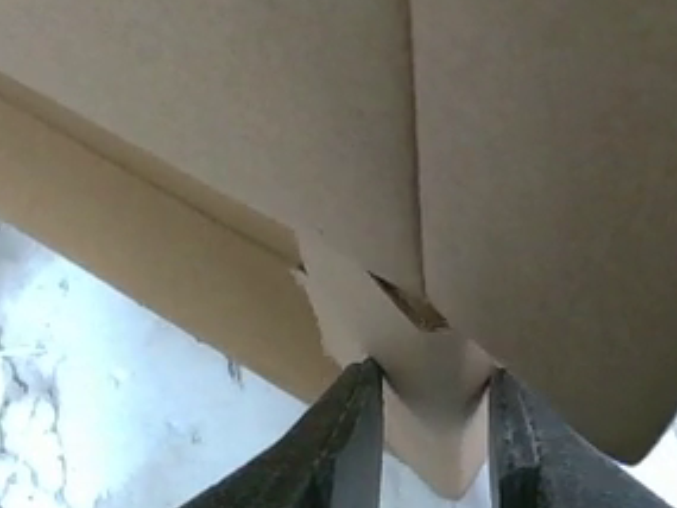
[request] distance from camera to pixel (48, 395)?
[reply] 23.4 cm
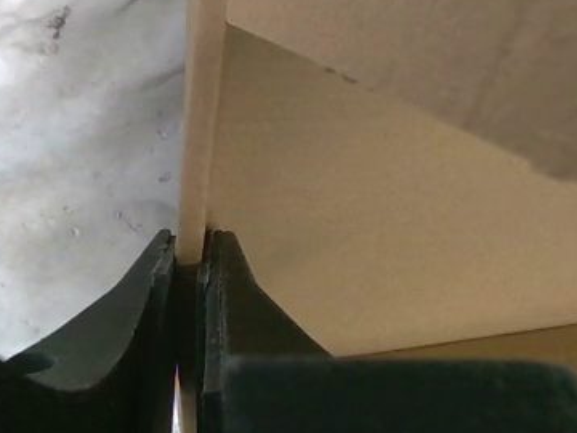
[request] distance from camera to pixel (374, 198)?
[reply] 17.3 cm
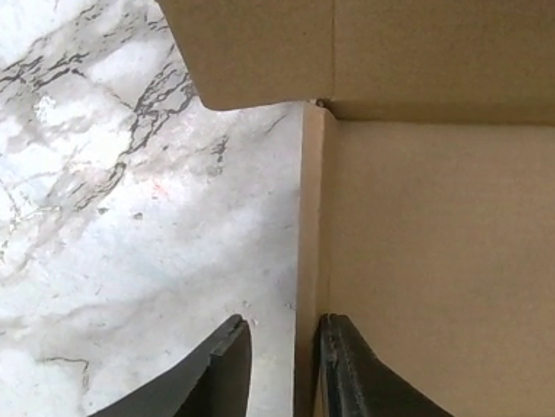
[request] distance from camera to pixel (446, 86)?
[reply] 11.2 cm
